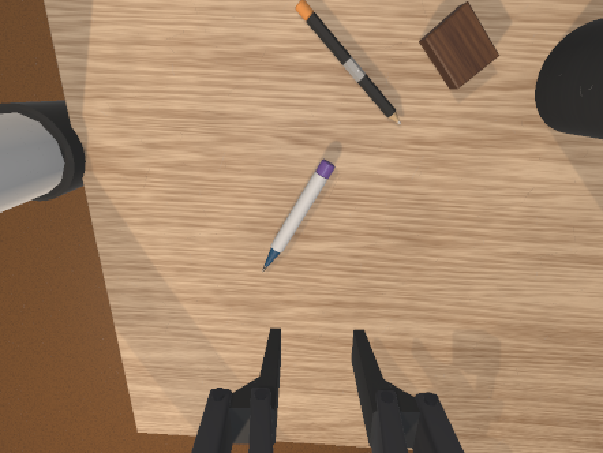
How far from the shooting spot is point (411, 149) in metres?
0.304

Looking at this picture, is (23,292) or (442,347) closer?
(442,347)

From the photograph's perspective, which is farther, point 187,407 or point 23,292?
point 23,292

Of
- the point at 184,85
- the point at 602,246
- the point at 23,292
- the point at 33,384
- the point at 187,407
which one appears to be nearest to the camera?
the point at 184,85

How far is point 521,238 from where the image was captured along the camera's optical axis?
1.112ft

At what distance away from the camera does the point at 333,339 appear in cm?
39.2

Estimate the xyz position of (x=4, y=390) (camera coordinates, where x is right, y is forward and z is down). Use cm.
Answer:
(-140.0, 147.1, 77.2)

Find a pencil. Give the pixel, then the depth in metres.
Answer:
(345, 59), 0.267 metres

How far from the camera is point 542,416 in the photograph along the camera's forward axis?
1.441 feet

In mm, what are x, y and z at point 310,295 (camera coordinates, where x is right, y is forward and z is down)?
(9, 368, 78)

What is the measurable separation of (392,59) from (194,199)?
0.222 metres

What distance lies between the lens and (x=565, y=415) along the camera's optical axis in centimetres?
43.8

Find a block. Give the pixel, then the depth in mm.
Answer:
[459,47], 255 mm

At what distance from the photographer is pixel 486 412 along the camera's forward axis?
0.438 metres

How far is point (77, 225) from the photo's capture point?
1.141m

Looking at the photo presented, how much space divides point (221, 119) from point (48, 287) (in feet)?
4.502

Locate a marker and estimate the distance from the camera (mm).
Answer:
(300, 210), 313 mm

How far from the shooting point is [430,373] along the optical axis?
412mm

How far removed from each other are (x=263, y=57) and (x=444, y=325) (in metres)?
0.342

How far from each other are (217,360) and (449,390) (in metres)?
0.299
